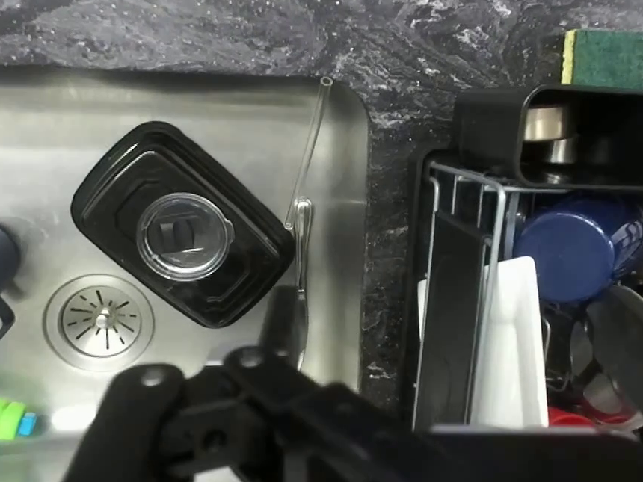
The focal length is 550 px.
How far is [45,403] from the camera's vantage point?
0.641 meters

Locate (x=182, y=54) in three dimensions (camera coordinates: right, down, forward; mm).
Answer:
(-107, -144, 431)

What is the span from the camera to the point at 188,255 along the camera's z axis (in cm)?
56.8

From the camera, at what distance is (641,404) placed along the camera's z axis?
13.3 centimetres

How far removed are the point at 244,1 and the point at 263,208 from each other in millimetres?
233

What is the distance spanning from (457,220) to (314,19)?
0.655ft

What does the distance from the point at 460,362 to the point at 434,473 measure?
31.6 centimetres

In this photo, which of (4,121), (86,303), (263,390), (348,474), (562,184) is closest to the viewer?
(348,474)

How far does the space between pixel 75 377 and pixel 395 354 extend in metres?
0.370

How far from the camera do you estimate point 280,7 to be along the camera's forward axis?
43.2 cm

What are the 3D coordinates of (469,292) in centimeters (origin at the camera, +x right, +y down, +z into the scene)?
(9.8, 3.4, 35.7)

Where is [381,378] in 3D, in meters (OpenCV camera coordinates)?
(0.059, 0.135, 0.537)

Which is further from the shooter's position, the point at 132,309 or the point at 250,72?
the point at 132,309

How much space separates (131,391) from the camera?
0.105m

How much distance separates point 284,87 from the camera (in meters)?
0.563

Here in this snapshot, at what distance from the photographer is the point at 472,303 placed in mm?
355

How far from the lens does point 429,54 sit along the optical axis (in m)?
0.458

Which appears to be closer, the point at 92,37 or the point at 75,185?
the point at 92,37

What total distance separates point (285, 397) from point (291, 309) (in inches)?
1.72

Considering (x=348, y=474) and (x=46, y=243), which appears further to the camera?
(x=46, y=243)

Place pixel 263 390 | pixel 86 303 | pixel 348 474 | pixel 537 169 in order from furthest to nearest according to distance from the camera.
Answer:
pixel 86 303
pixel 537 169
pixel 263 390
pixel 348 474

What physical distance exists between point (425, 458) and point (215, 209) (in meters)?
0.495

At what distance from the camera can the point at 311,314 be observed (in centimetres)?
65.9
